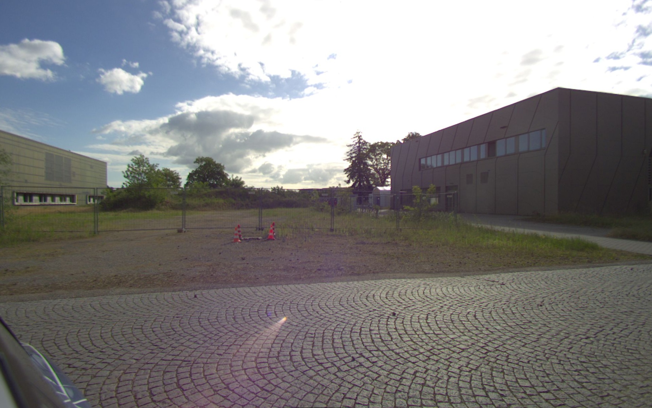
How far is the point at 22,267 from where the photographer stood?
7.94 meters

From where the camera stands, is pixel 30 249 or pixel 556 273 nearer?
pixel 556 273

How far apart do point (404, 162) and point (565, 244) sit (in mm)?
41634

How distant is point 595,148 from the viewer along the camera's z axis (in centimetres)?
2733

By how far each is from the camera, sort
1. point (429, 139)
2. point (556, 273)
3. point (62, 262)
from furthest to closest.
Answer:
point (429, 139) → point (62, 262) → point (556, 273)

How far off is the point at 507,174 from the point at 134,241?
30.9 meters

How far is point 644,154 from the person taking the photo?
28701 mm

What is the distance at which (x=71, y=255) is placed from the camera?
958 cm

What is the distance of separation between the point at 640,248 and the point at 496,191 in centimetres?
2287

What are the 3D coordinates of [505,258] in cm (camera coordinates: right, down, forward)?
(504, 147, 927)

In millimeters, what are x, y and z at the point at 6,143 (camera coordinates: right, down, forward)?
(-41241, -7596, 44501)

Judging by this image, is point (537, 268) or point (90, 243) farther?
point (90, 243)

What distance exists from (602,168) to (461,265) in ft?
91.2

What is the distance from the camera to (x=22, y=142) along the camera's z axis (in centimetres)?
4779

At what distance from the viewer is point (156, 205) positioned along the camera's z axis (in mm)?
49626

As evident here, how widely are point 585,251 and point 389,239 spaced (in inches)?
250

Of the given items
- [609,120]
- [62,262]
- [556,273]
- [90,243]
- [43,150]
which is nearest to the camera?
[556,273]

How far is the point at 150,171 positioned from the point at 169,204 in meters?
5.75

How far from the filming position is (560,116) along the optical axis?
2657cm

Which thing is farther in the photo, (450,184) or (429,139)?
(429,139)

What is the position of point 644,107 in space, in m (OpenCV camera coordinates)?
(27.39, -7.86, 28.71)

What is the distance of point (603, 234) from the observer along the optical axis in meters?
15.7

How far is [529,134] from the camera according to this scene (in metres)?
31.0
